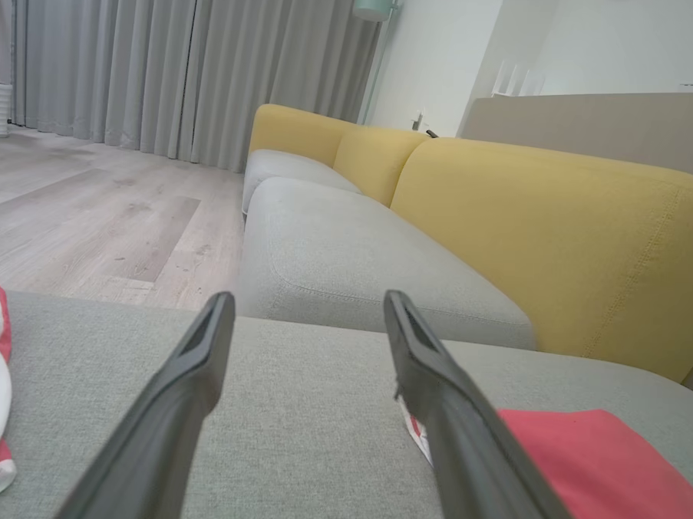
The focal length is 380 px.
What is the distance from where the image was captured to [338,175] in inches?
84.25

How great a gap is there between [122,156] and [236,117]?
1043 millimetres

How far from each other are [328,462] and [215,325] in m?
0.190

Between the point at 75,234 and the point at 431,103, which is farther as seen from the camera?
the point at 431,103

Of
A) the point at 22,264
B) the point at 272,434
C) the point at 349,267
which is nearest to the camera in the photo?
the point at 272,434

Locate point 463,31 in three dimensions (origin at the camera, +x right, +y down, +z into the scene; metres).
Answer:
(0.595, -1.177, 2.013)

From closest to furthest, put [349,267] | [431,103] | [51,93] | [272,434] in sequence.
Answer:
1. [272,434]
2. [349,267]
3. [431,103]
4. [51,93]

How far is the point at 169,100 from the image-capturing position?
10.337 feet

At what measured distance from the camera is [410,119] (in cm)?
245.4

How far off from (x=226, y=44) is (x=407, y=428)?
142.19 inches

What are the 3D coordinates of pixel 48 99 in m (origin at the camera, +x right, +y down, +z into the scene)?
(-2.495, -1.361, 2.887)

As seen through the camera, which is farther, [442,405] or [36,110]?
[36,110]

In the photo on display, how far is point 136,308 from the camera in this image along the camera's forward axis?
1.192ft

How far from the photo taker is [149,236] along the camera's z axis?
1478mm

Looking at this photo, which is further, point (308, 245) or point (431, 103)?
point (431, 103)

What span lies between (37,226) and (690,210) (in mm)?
1818

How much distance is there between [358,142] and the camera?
2.324 m

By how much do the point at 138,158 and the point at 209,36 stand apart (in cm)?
119.6

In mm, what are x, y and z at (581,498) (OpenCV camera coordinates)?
(143, 147, 233)

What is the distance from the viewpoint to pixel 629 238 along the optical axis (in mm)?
704

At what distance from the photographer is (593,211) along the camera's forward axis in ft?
2.540

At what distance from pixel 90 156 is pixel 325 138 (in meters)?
1.700

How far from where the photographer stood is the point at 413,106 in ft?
8.024
